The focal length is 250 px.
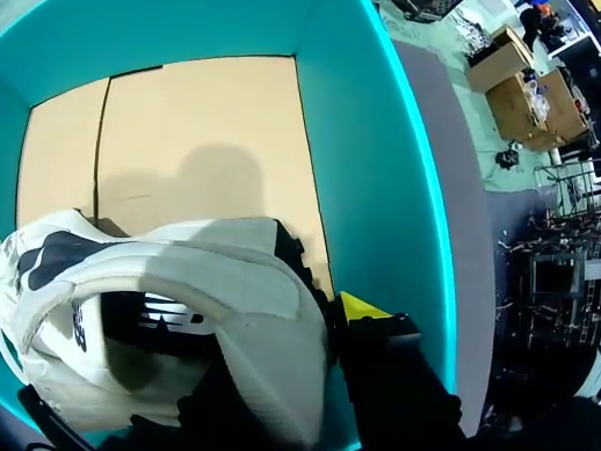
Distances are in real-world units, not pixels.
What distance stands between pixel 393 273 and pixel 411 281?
0.015m

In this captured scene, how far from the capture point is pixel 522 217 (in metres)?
1.471

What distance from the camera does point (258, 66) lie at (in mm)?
213

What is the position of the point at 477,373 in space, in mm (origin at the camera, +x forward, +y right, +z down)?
(273, 284, 258)

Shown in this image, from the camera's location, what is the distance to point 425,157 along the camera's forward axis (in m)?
0.091

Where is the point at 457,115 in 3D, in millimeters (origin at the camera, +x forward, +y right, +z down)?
(298, 244, -169)

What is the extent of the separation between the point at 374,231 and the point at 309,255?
3.49 inches

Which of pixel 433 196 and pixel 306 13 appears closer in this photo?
pixel 433 196

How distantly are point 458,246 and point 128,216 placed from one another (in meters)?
0.369

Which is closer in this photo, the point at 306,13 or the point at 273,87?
the point at 306,13

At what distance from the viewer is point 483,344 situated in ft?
0.912

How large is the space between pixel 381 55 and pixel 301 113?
133 millimetres

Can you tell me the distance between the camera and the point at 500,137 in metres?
1.483

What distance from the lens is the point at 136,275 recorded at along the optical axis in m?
0.071

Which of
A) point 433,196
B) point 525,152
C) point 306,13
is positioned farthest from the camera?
point 525,152

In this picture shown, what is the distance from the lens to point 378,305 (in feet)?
0.474

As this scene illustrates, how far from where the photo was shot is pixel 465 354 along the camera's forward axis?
26.5 cm
